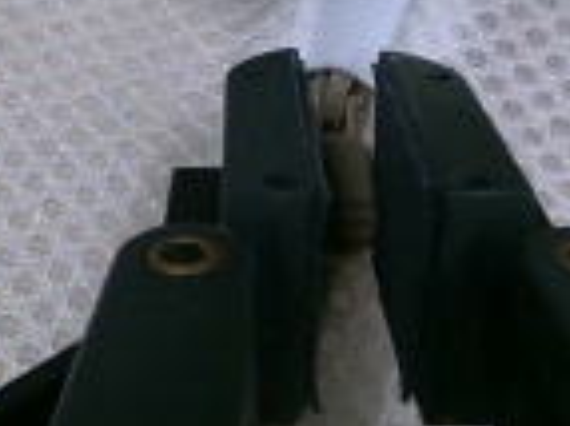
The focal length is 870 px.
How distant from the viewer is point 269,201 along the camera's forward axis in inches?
2.71

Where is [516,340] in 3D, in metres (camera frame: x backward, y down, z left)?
(-0.069, 0.010, -0.018)

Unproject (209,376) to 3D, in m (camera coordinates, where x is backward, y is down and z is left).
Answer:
(-0.056, 0.010, 0.005)

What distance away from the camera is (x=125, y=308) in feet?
0.201

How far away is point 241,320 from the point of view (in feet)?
0.195

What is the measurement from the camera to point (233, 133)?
0.258 feet

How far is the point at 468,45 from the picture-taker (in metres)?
0.118

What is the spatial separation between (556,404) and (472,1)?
7.3 cm

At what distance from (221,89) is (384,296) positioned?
0.045 metres

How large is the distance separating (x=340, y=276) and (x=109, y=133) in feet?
0.122

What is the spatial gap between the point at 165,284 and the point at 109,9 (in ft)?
0.226

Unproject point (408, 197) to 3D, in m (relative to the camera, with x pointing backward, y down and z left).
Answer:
(-0.076, -0.002, -0.011)

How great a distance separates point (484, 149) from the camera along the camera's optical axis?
0.245ft

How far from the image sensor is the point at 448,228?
68mm

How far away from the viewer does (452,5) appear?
4.71 inches

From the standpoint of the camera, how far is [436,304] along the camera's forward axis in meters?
0.071
